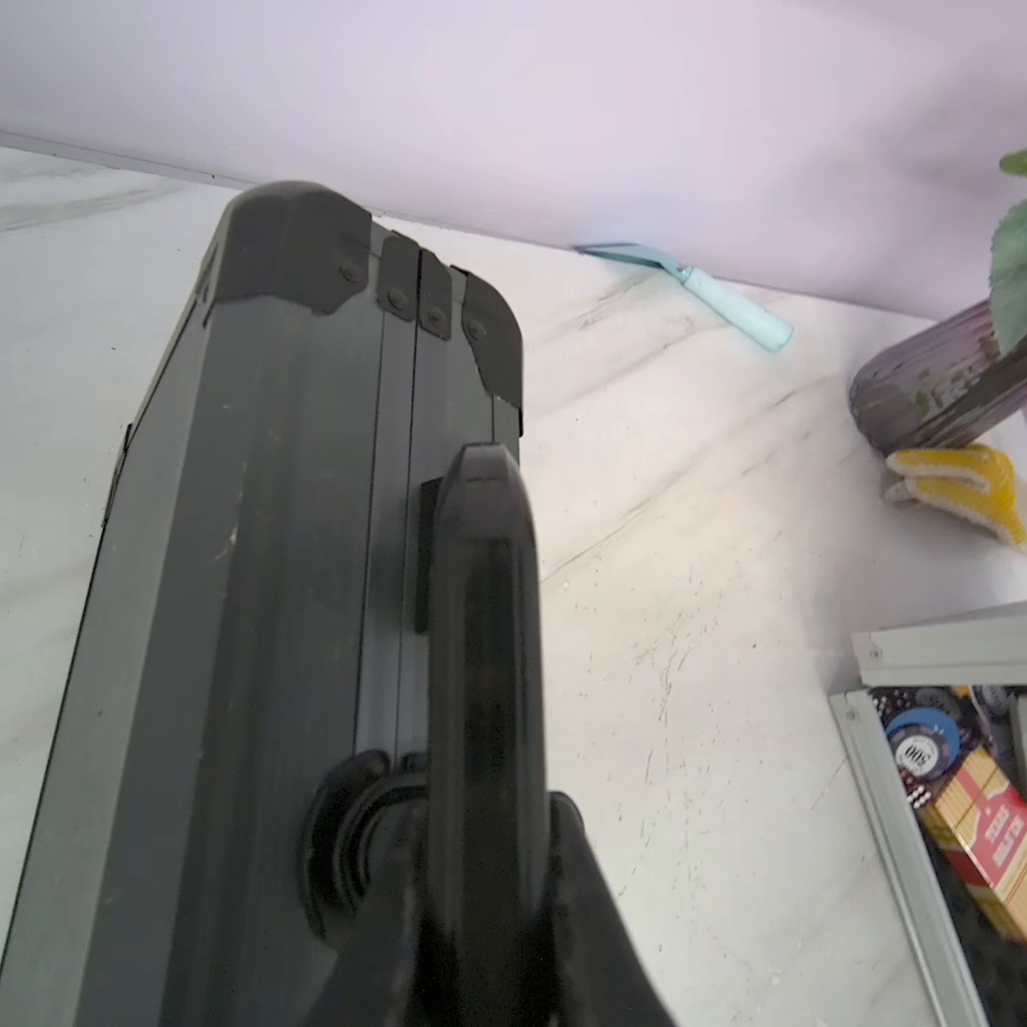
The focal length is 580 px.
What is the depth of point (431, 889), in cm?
6.7
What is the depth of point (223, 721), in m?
0.102
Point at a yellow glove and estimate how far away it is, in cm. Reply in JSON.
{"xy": [966, 483], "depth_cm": 48.6}
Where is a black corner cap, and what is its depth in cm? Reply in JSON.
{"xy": [293, 229], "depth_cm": 14.7}
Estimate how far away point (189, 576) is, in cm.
11.0
